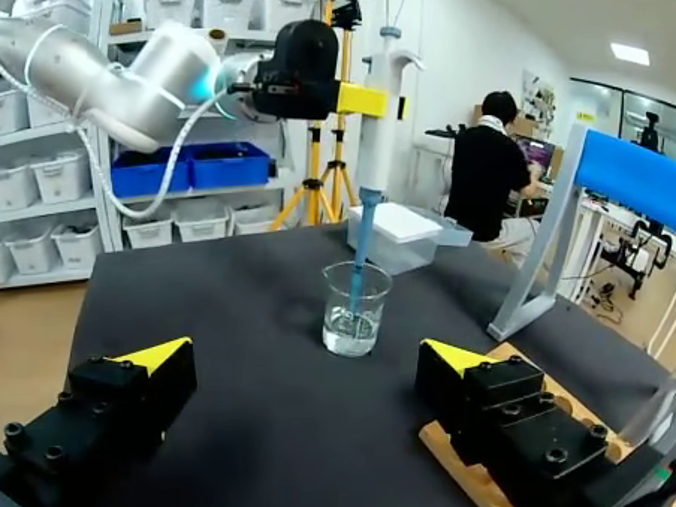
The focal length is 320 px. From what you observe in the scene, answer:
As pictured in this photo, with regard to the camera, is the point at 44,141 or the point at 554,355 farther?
the point at 44,141

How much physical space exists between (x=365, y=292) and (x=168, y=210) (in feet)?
5.792

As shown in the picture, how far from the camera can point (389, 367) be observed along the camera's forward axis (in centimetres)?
30.9

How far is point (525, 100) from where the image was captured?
3366 millimetres

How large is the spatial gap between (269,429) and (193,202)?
5.844 ft

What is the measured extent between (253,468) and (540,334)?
381mm

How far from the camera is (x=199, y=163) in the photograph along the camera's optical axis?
1.407 m

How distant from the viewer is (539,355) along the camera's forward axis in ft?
1.062

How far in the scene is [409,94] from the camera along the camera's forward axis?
8.187 feet

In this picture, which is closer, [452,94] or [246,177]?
[246,177]

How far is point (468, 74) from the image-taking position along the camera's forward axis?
8.919ft

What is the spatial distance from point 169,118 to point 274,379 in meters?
0.331

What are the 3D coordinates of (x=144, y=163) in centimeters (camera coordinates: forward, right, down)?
(152.7, -111.6, -51.1)

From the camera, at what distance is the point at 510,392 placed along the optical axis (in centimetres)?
6.9

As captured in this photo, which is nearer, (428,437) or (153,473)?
(153,473)

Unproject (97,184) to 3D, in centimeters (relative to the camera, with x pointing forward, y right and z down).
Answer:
(121.8, -119.6, -32.9)

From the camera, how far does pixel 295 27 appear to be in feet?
0.844
